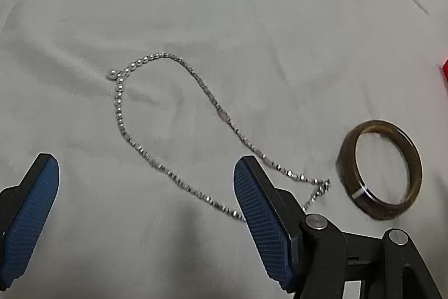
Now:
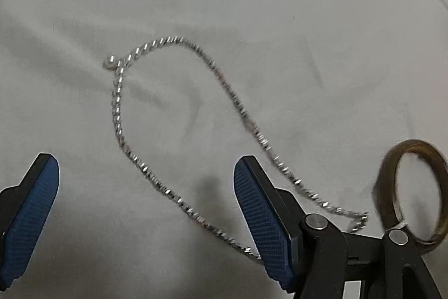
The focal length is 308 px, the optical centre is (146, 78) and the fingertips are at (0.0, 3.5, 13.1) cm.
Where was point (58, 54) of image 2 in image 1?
[70, 70]
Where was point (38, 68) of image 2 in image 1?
[55, 83]
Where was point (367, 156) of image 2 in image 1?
[329, 136]
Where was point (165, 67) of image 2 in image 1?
[155, 75]
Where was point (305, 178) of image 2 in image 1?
[271, 153]
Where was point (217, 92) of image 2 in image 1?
[197, 92]
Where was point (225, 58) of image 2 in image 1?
[204, 65]
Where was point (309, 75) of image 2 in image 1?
[277, 75]
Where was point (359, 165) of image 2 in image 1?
[324, 144]
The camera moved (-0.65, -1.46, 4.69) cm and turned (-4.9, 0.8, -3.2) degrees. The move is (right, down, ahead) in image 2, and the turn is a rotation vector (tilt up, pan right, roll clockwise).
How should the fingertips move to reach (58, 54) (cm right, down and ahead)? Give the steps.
Match in image 1: (70, 70)
Lens distortion: small
With the camera's turn undone = (70, 70) rotated by (4.9, -0.8, 3.2) degrees = (66, 39)
Parallax in y = 39 - 54 = -15 px
Pixels from centre = 39 - 78 = -39 px
Depth = (focal length * move down - pixels from centre * move ahead) / parallax = (308 * (-1.46) - (-39) * 4.69) / (-15) = (-449.68 - (-182.91)) / (-15) = -266.77 / (-15) = 17.8 cm
Right of the camera ≈ -5.2 cm
Down from the camera ≈ -1.5 cm
Offset = (right, down, depth) - fingertips = (-5.2, -1.5, 17.8) - (0.0, 3.5, 13.1) = (-5.2, -5.0, 4.7) cm
Between the fingers? no
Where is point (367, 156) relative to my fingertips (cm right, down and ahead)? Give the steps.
Match in image 1: (329, 136)
Lens distortion: too large to triangulate
Estimated depth ≈ 14.2 cm
Right of the camera ≈ 13.0 cm
Down from the camera ≈ 4.6 cm
Offset = (right, down, depth) - fingertips = (13.0, 4.6, 14.2) - (0.0, 3.5, 13.1) = (13.0, 1.1, 1.1) cm
Between the fingers? no
